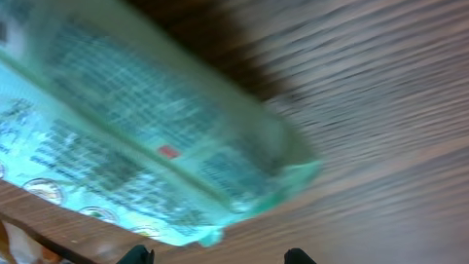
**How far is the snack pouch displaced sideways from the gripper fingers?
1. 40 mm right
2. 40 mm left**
2.

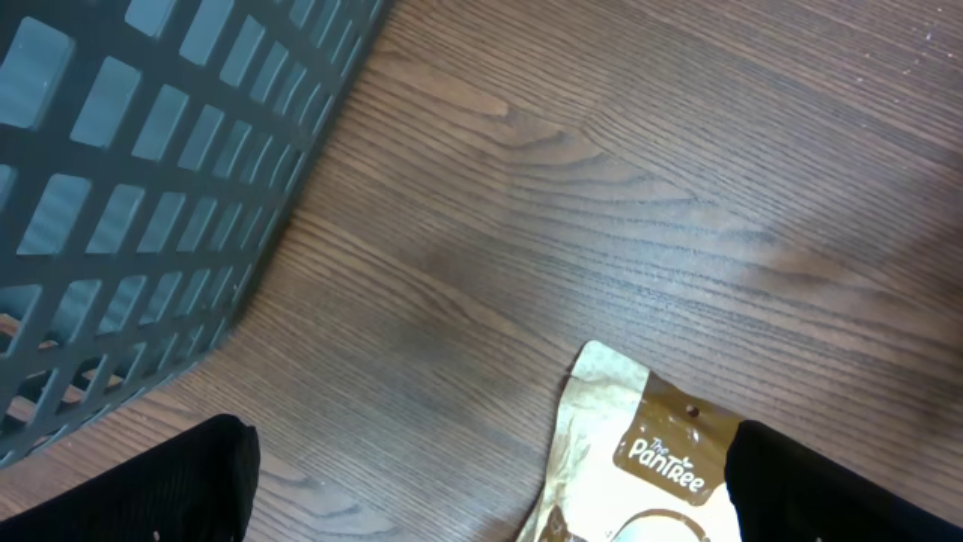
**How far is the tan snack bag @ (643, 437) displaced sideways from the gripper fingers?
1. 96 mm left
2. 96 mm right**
2.

